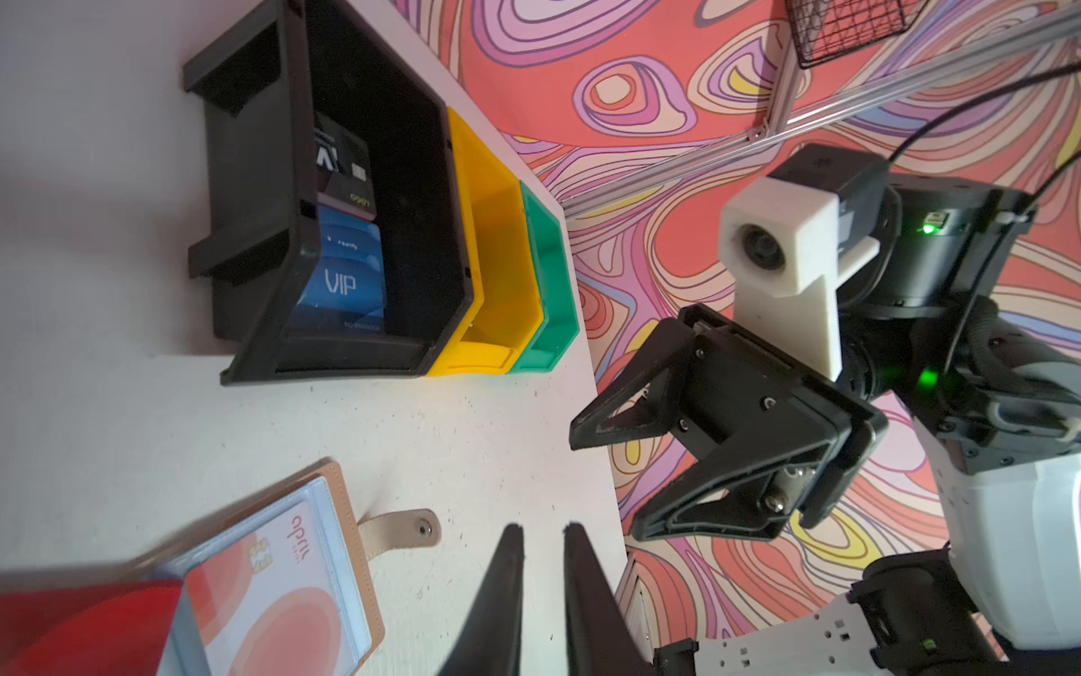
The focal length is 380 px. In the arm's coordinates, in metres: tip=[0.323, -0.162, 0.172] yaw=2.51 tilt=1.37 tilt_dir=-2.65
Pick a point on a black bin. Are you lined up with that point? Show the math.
Black bin: pixel (302, 59)
Where the gripper would land if lowered straight down: (182, 578)
Error right in the image ~ -0.076 m (measured in the arm's xy plane; from this camera angle, the point appears right of the landing spot)
Error up in the image ~ 0.171 m
Image right, in the arm's axes = (cos(yaw), sin(yaw)) = (cos(2.51), sin(2.51)) = (-0.807, 0.590)
Image up, in the arm's axes = (-sin(yaw), cos(yaw)) = (-0.590, -0.807)
Move = error right * image right + error up * image up = -0.076 * (-0.807, 0.590) + 0.171 * (-0.590, -0.807) = (-0.040, -0.183) m
Target = tip + move = (0.323, -0.162) + (-0.040, -0.183) = (0.283, -0.345) m
Length of the move = sqrt((-0.040)**2 + (-0.183)**2) = 0.187 m
Lined up (within 0.02 m)? 0.187 >= 0.02, so no
